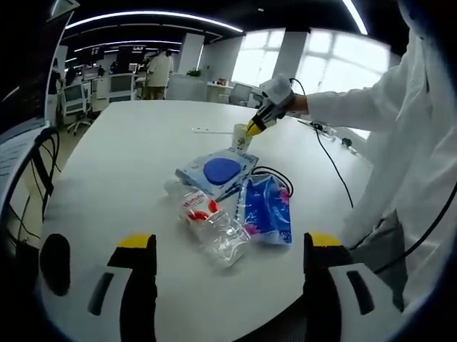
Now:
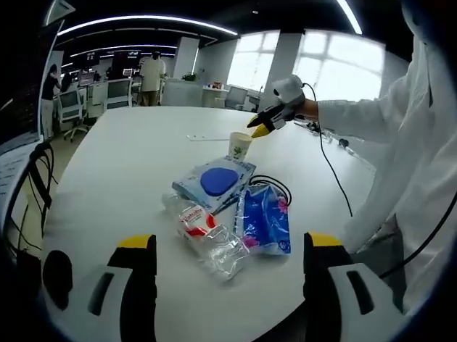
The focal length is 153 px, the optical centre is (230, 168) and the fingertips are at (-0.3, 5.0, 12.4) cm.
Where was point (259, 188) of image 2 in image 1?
[261, 177]
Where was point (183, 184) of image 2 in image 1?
[187, 171]
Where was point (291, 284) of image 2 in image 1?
[291, 275]
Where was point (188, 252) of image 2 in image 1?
[190, 237]
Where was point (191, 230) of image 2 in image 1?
[192, 214]
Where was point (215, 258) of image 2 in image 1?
[216, 244]
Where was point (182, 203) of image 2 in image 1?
[184, 188]
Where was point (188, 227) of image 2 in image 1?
[190, 211]
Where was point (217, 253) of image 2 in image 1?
[218, 238]
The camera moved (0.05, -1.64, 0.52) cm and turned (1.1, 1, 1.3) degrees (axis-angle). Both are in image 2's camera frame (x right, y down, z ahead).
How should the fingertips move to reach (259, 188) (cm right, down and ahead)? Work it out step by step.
Same point in image 1: (261, 177)
Lens distortion: small
Without the rotation = (261, 177) rotated by (-1.1, -1, -1.3) degrees = (258, 179)
Shift in y = 179 - 188 = -9 px, too small to triangulate
Depth ~ 31.2 cm
Right of the camera = (x - centre x) * depth / focal length = (259 - 230) * 31.2 / 153 = 5.9 cm
Down from the camera = (y - centre y) * depth / focal length = (188 - 168) * 31.2 / 153 = 4.1 cm
From the fingertips = (right, down, depth) - fingertips = (5.9, 4.1, 31.2) - (-0.3, 5.0, 12.4) = (6.2, -0.9, 18.8) cm
Between the fingers? no
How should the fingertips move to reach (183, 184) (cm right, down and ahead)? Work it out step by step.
Same point in image 1: (187, 171)
Lens distortion: small
Without the rotation = (187, 171) rotated by (-1.1, -1, -1.3) degrees = (184, 175)
Shift in y = 175 - 184 = -9 px, too small to triangulate
Depth ~ 31.5 cm
Right of the camera ~ -10.0 cm
Down from the camera ~ 3.3 cm
From the fingertips = (right, down, depth) - fingertips = (-10.0, 3.3, 31.5) - (-0.3, 5.0, 12.4) = (-9.7, -1.7, 19.1) cm
Between the fingers? no
